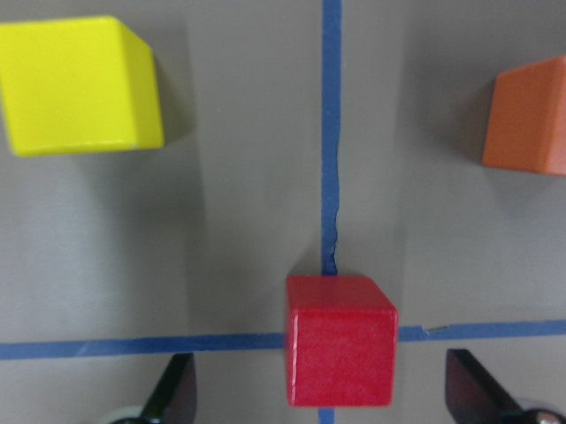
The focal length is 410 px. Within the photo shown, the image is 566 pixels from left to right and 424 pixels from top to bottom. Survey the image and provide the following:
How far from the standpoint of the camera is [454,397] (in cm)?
13.8

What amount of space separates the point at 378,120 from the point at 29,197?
0.18 m

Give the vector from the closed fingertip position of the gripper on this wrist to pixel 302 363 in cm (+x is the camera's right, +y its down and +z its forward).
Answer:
(-0.5, 1.0, 2.4)

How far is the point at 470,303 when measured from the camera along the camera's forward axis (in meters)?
0.24

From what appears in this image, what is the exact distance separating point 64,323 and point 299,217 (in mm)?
141

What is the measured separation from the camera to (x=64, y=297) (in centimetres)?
22.1

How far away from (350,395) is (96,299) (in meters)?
0.14

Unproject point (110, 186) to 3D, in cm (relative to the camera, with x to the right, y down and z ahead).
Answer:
(-9.1, -1.4, 21.2)

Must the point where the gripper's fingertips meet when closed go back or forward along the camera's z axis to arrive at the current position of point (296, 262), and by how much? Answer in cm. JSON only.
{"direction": "forward", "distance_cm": 6.6}

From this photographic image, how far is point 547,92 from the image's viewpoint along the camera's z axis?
17.2 cm

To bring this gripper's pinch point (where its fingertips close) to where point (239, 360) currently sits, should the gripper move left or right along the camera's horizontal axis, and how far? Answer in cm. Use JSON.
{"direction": "left", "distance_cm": 3.9}

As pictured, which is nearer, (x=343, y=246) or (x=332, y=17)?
(x=332, y=17)

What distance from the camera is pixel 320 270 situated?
228 mm

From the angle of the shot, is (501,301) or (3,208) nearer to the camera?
(3,208)

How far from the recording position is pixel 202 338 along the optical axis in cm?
23.0

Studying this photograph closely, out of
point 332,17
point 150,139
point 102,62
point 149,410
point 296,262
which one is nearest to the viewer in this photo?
point 149,410

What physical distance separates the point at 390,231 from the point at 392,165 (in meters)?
0.04

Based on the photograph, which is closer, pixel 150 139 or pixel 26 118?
pixel 26 118

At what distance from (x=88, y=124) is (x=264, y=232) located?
0.331ft

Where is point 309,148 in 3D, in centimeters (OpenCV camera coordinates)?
(1.3, -3.4, 21.5)

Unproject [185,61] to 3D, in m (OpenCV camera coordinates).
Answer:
(-0.049, -0.075, 0.203)

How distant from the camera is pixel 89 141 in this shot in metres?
0.16

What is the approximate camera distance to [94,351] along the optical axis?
0.747ft

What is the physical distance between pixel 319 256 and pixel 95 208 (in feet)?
0.40

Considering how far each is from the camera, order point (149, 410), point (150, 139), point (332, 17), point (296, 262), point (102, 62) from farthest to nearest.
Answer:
point (296, 262) → point (332, 17) → point (150, 139) → point (102, 62) → point (149, 410)

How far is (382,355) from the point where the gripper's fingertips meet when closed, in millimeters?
41

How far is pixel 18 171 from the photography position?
208mm
